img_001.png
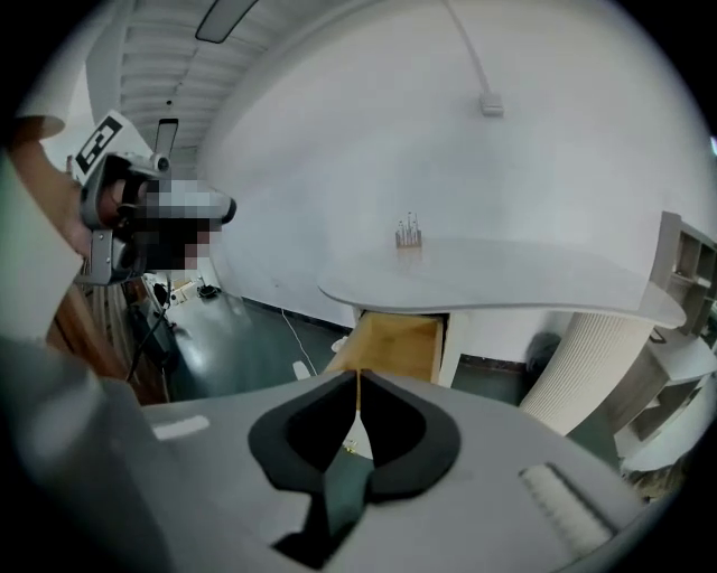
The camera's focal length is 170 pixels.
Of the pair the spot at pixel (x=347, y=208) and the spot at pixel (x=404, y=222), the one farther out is the spot at pixel (x=347, y=208).
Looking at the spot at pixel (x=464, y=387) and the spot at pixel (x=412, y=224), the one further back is the spot at pixel (x=464, y=387).
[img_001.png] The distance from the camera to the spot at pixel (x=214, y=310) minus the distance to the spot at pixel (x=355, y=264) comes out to 1.74 m.
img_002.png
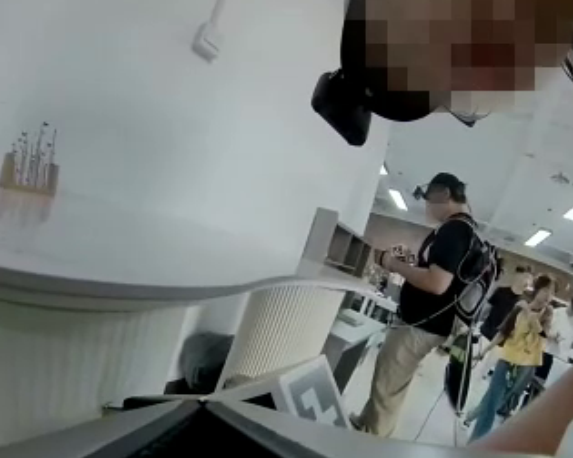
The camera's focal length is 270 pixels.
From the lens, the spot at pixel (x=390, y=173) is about 4.83 m away.
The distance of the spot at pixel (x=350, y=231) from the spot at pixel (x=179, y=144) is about 1.27 m.
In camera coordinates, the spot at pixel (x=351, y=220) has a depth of 2.07 m.
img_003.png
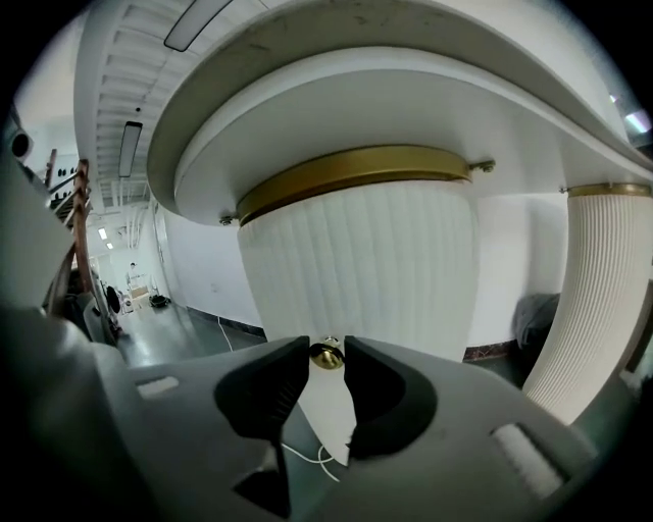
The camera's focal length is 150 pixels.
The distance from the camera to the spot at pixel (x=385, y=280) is 0.10 m.
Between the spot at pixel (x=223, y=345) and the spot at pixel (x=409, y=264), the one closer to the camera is the spot at pixel (x=409, y=264).
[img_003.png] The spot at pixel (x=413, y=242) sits 0.10 m from the camera.
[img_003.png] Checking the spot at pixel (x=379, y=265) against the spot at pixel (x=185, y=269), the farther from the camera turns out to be the spot at pixel (x=185, y=269).
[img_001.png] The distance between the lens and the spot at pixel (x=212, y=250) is 2.34 m.
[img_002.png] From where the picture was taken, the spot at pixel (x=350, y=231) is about 1.79 m away.
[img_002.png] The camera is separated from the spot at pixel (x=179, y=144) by 0.78 m.
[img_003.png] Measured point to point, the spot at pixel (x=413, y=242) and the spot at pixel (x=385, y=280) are 0.03 m apart.
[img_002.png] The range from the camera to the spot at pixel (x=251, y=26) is 0.92 m.
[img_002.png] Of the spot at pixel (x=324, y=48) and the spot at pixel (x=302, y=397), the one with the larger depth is the spot at pixel (x=324, y=48).
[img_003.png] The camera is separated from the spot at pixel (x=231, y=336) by 1.11 m.
